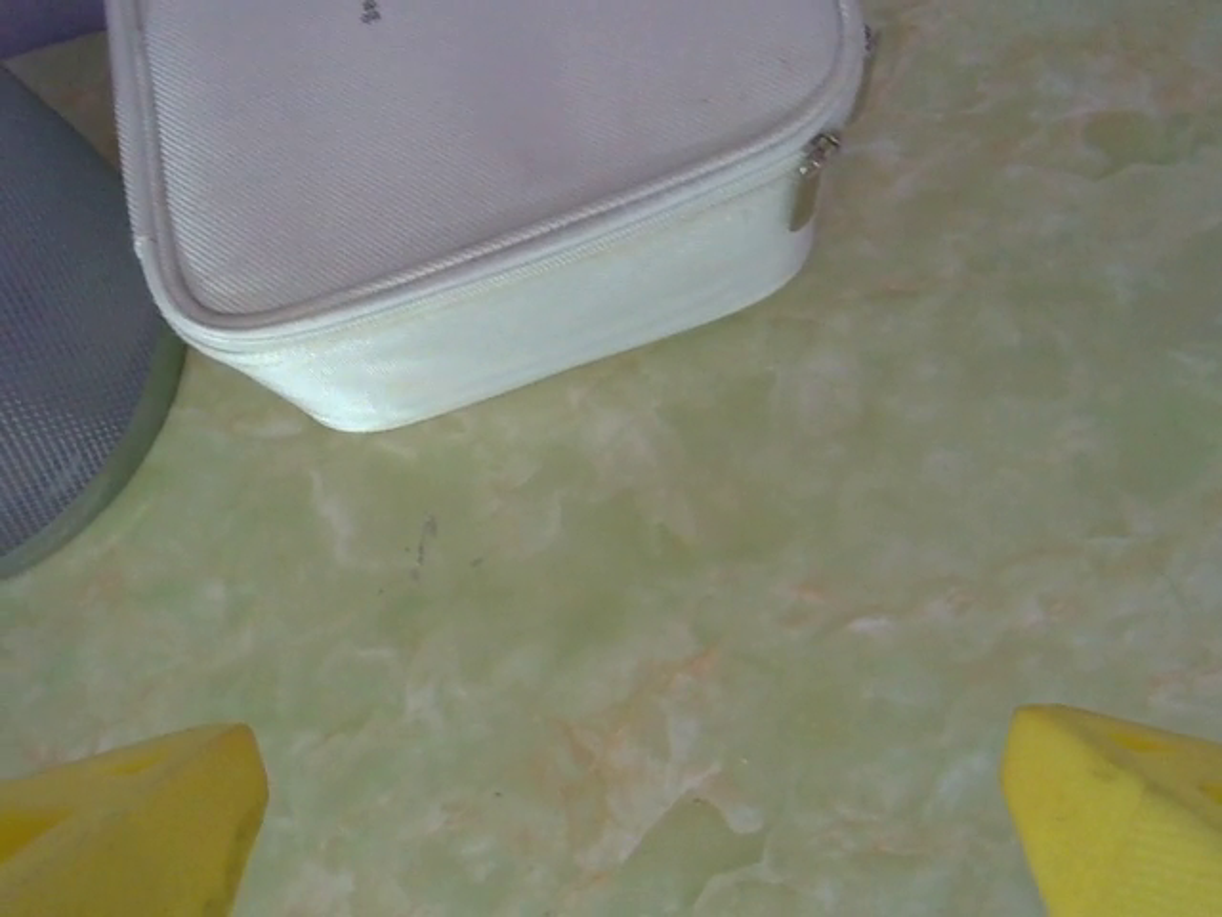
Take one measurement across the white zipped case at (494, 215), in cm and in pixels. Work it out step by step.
Actual size: about 21.5 cm
Endpoints: (128, 215), (812, 215)
Size in the image = 812 - 128 = 684 px
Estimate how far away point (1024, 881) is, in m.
0.230
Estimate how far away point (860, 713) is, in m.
0.249
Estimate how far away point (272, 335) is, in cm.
21.1
